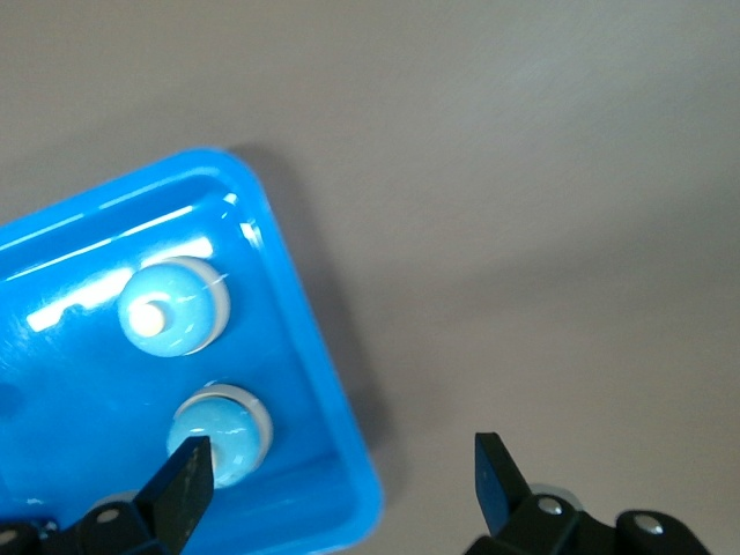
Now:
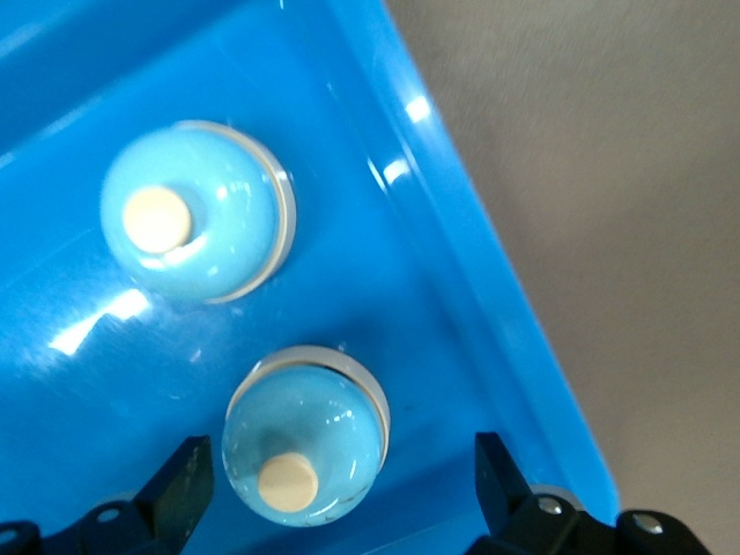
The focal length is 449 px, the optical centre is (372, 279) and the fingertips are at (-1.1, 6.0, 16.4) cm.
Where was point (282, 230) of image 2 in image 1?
[219, 319]
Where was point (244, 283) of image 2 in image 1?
[194, 348]
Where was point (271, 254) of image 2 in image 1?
[210, 333]
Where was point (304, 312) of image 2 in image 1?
[228, 363]
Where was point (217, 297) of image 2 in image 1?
[178, 355]
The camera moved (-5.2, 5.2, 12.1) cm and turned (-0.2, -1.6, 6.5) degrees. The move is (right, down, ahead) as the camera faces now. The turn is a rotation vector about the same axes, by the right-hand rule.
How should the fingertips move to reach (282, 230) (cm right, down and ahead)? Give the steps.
Same point in image 1: (219, 319)
Lens distortion: small
Corrected for the turn = (219, 319) rotated by (0.2, 1.6, -6.5) degrees = (238, 333)
Parallax in y = 333 - 230 = 103 px
Pixels from centre = 333 - 279 = 54 px
Depth = (focal length × move down - pixels from centre × move ahead) / parallax = (449 × 5.2 - 54 × 12.1) / 103 = (2334.8 - 653.4) / 103 = 1681.4 / 103 = 16.3 cm
Right of the camera = (x - centre x) × depth / focal length = (282 - 372) × 16.3 / 449 = -3.3 cm
Down from the camera = (y - centre y) × depth / focal length = (230 - 279) × 16.3 / 449 = -1.8 cm
From the fingertips = (right, down, depth) - fingertips = (-3.3, -1.8, 16.3) - (-1.1, 6.0, 16.4) = (-2.2, -7.8, -0.1) cm
Between the fingers? no
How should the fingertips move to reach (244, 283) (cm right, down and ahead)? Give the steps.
Same point in image 1: (194, 348)
Lens distortion: small
Corrected for the turn = (194, 348) rotated by (0.2, 1.6, -6.5) degrees = (217, 364)
Parallax in y = 364 - 283 = 81 px
Pixels from centre = 364 - 279 = 85 px
Depth = (focal length × move down - pixels from centre × move ahead) / parallax = (449 × 5.2 - 85 × 12.1) / 81 = (2334.8 - 1028.5) / 81 = 1306.3 / 81 = 16.1 cm
Right of the camera = (x - centre x) × depth / focal length = (244 - 372) × 16.1 / 449 = -4.6 cm
Down from the camera = (y - centre y) × depth / focal length = (283 - 279) × 16.1 / 449 = 0.1 cm
From the fingertips = (right, down, depth) - fingertips = (-4.6, 0.1, 16.1) - (-1.1, 6.0, 16.4) = (-3.5, -5.9, -0.3) cm
Between the fingers? no
